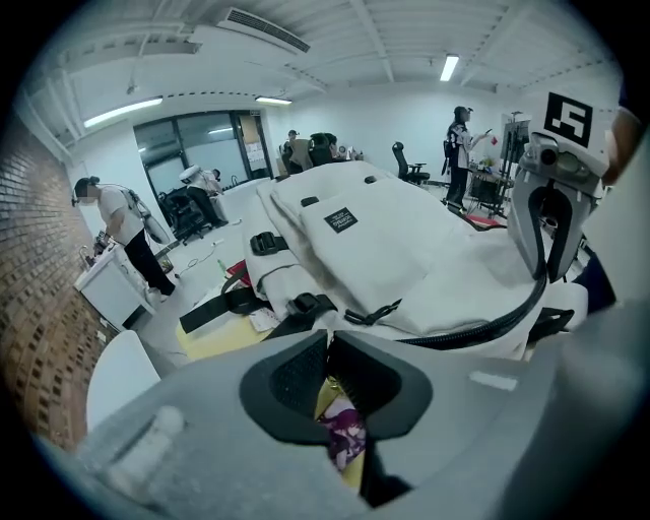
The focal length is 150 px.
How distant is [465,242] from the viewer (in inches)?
7.95

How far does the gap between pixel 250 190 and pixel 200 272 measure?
7.166ft

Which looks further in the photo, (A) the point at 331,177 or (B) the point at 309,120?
(B) the point at 309,120

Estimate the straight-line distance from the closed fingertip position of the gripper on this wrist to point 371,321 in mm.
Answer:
54

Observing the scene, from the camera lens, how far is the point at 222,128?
2770 mm

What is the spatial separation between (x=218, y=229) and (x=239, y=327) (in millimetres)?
3198

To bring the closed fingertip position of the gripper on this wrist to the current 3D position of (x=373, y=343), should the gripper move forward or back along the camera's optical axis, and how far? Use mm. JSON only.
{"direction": "back", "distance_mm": 33}

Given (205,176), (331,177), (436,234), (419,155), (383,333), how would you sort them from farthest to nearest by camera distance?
(419,155) → (205,176) → (331,177) → (436,234) → (383,333)

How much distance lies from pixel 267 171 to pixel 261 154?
537mm

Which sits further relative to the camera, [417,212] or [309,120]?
[309,120]

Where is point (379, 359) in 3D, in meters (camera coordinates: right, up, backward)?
(0.025, -0.051, -0.064)

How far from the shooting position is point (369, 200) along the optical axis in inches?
9.39

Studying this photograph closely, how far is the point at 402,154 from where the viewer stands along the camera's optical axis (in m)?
2.50

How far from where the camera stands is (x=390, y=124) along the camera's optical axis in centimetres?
298.4

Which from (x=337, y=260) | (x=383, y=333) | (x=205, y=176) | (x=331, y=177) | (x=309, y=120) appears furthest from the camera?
(x=309, y=120)

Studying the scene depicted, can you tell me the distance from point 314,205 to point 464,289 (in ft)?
0.74

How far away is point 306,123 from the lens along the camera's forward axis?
12.467 feet

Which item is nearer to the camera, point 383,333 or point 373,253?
point 383,333

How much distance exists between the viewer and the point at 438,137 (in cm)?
263.7

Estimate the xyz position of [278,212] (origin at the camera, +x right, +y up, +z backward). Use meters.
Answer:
(-0.076, 0.066, -0.232)

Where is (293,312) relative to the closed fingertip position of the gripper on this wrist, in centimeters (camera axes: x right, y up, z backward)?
(-4.0, -0.2, -3.0)

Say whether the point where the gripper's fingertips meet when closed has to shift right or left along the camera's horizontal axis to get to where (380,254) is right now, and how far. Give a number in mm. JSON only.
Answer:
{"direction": "right", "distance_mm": 59}

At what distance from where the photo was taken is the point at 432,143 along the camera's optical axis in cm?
279.7

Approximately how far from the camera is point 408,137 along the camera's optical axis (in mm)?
2990

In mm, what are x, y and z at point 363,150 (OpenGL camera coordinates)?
(1008, 2913, -3769)

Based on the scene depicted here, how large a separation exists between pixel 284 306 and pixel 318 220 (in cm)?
11.4

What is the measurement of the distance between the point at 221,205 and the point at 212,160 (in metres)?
1.47
